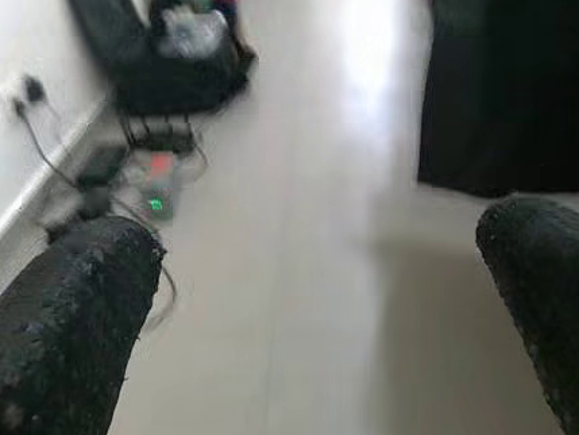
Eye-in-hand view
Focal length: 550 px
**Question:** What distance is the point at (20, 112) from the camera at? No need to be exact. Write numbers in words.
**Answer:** one hundred thirty-two centimetres

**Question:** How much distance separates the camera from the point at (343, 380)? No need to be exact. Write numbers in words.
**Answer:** ninety-five centimetres

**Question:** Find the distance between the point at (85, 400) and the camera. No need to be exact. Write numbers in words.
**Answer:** seven centimetres

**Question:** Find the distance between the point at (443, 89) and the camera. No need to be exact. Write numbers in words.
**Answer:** ninety-two centimetres

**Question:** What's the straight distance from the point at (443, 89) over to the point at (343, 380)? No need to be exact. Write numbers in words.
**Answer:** fifty-two centimetres

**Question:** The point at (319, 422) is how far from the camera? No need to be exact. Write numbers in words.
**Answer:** ninety-one centimetres

